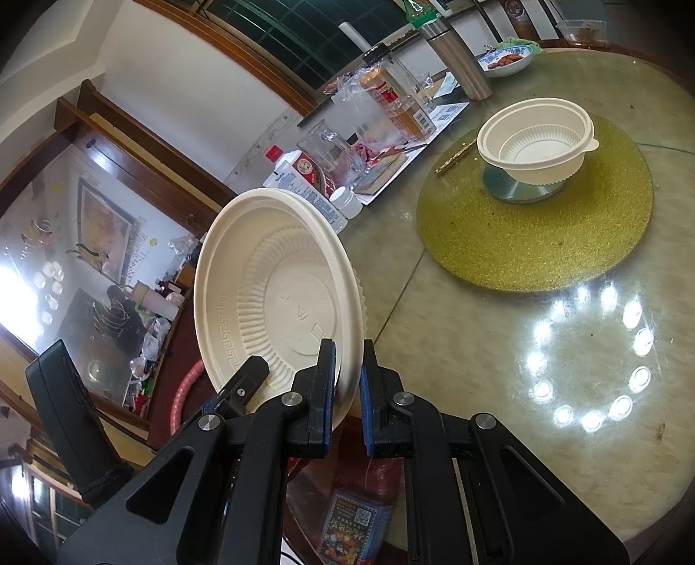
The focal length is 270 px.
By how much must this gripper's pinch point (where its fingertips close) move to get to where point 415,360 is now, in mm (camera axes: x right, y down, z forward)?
(73, 44, 133)

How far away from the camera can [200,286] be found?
171mm

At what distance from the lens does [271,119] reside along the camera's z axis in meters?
1.418

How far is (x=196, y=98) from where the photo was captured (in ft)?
4.029

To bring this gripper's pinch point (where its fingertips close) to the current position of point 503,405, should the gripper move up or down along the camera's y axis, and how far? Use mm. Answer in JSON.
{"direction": "down", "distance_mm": 63}

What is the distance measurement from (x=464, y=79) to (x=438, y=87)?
243 millimetres

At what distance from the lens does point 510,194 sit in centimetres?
24.3

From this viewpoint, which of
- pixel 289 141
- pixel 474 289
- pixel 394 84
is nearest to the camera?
pixel 474 289

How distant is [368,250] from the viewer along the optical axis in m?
0.419

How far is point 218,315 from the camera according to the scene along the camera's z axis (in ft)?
0.592

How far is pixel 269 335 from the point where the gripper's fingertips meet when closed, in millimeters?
81

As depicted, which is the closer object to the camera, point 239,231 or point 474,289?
point 239,231

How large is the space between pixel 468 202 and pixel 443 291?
0.116m

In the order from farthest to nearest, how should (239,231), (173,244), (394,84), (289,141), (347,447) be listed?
(289,141) > (173,244) > (394,84) > (347,447) > (239,231)

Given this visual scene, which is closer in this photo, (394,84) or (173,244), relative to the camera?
(394,84)

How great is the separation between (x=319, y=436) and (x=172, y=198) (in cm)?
173.2

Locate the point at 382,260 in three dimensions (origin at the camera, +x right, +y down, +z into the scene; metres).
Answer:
(0.056, -0.033, 0.383)

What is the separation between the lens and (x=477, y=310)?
239 millimetres

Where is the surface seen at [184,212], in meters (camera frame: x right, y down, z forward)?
(-0.989, -0.437, 1.413)

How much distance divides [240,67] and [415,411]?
181.2 centimetres

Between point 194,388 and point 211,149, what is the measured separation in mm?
1536

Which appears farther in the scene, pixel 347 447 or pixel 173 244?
pixel 173 244

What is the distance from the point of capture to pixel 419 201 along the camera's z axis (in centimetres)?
36.3

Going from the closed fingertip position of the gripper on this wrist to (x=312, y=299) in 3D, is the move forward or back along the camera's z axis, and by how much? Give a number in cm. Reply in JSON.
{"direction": "forward", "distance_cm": 3.6}

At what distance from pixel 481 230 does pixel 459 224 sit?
3.2 centimetres

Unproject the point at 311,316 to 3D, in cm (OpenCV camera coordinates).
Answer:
(-2.0, 2.1, 16.6)

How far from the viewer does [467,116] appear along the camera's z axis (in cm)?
39.0
